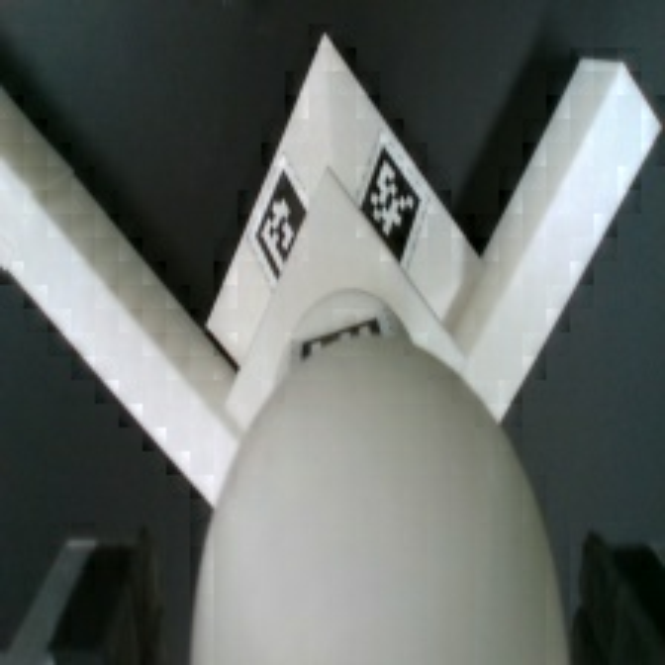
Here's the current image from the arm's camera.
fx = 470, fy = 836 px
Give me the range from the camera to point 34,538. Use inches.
9
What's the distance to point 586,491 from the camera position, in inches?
9
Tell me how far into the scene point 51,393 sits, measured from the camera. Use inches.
9
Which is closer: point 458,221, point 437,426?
point 437,426
